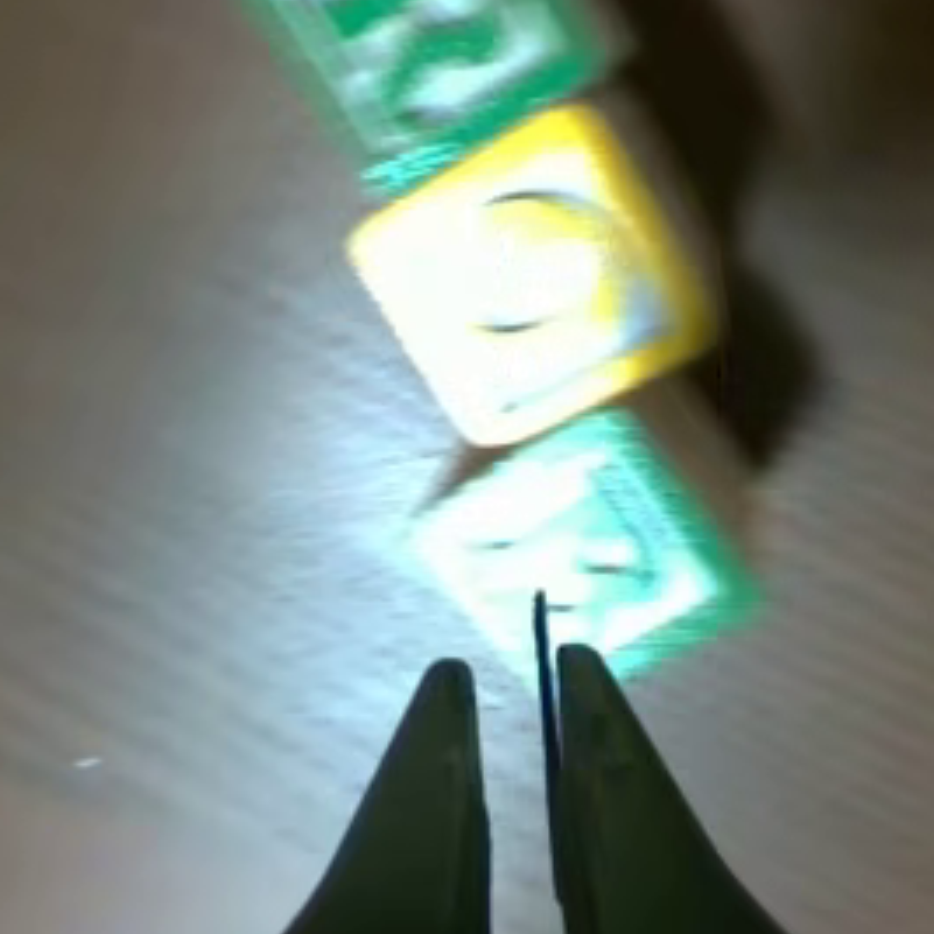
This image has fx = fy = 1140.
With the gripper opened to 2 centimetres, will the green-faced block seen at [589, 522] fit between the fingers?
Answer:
No
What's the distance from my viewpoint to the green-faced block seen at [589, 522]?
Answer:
13.0 centimetres or so.
